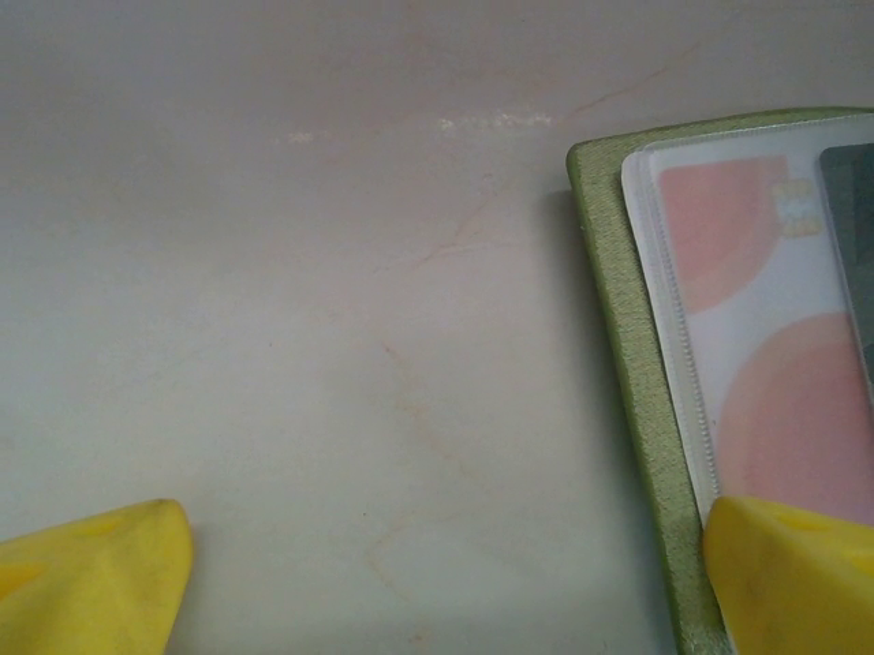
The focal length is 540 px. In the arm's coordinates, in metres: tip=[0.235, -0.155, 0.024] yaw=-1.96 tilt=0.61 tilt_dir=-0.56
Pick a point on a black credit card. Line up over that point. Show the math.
Black credit card: at (848, 167)
Going straight down, the gripper lands at: (440, 514)
Gap right in the picture ~ 0.080 m
Gap up in the picture ~ 0.066 m
Picture right, in the arm's axes = (cos(yaw), sin(yaw)) = (cos(-1.96), sin(-1.96)) = (-0.379, -0.925)
Picture up, in the arm's axes = (-sin(yaw), cos(yaw)) = (0.925, -0.379)
Move = gap right * picture right + gap up * picture up = 0.080 * (-0.379, -0.925) + 0.066 * (0.925, -0.379) = (0.031, -0.099) m
New position = tip + move = (0.235, -0.155) + (0.031, -0.099) = (0.266, -0.254) m
Length of the move = sqrt(0.031**2 + (-0.099)**2) = 0.104 m
Lined up to begin with (within 0.02 m)? 0.104 >= 0.02, so no
